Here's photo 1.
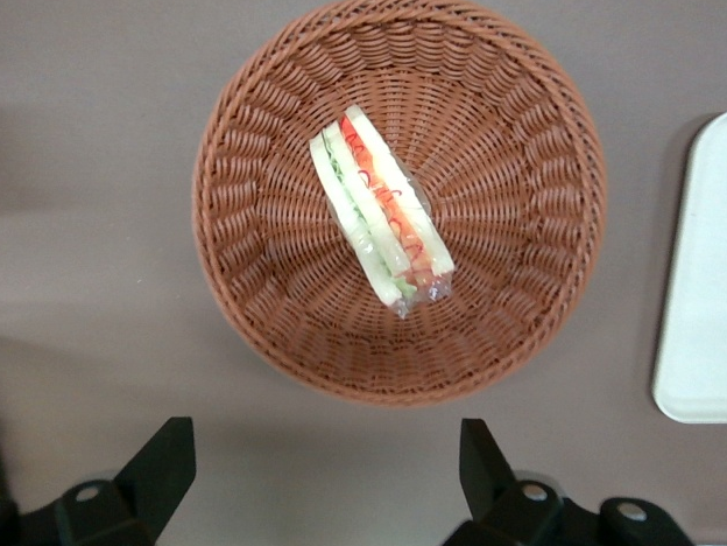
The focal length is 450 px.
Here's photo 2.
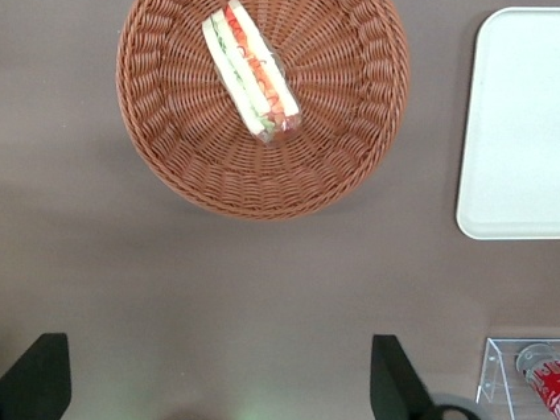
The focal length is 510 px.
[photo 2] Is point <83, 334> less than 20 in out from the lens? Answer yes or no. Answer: No
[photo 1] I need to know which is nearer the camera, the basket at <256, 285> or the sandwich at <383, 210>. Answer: The sandwich is nearer.
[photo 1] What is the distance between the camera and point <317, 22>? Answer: Somewhere near 11.4 in.
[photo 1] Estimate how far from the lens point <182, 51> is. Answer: Point <182, 51> sits about 13.7 in away.
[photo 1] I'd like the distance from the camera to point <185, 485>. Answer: About 5.5 in from the camera.
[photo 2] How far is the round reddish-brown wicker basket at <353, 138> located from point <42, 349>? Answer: Roughly 18.1 in.
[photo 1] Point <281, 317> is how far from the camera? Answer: About 14.5 in.
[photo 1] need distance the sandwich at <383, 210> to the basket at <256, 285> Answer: ~5.6 in
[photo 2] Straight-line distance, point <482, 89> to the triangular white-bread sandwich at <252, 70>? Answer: roughly 10.6 in
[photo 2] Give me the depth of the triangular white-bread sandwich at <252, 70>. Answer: Approximately 18.0 in.
